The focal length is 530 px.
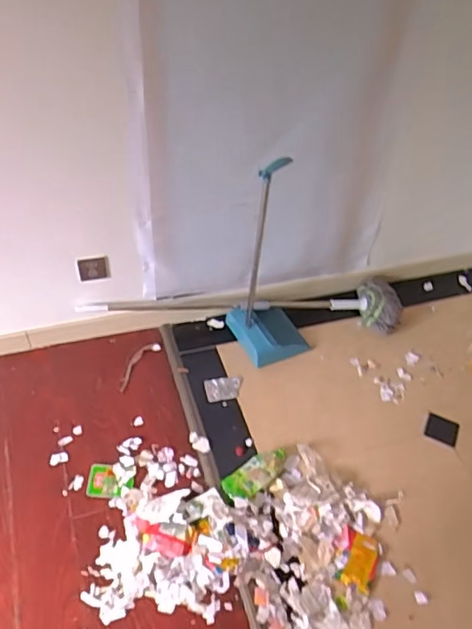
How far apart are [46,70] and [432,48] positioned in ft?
3.445

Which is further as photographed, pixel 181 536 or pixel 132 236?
pixel 132 236

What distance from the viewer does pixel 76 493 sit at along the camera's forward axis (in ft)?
4.843

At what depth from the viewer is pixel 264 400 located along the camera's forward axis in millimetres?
1710

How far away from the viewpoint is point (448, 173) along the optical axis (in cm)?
194.7

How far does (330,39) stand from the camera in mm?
1139

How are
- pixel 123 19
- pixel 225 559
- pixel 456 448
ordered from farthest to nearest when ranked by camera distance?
pixel 456 448
pixel 225 559
pixel 123 19

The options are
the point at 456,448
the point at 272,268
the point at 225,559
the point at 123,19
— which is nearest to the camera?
the point at 123,19

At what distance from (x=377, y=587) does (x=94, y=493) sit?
30.93 inches

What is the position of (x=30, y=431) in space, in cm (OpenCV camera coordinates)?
(-62.0, 35.2, 159.5)

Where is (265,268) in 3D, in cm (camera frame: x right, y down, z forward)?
(10.3, -16.1, 183.8)

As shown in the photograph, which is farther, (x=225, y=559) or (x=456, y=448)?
(x=456, y=448)

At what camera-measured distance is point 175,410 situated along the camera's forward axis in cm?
167.3

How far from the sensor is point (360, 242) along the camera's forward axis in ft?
6.259

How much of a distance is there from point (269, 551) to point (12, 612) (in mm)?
637

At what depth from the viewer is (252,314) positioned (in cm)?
182.5

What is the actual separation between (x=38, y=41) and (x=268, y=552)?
1.334m

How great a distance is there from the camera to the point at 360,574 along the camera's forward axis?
135.2 centimetres

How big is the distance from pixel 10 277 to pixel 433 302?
1511 millimetres

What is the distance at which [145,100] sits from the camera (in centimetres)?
127.1

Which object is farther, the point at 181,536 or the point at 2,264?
the point at 2,264

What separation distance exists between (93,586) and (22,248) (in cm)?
99.2

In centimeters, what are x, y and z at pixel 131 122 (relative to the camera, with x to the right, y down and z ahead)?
(-26.3, -48.5, 133.9)
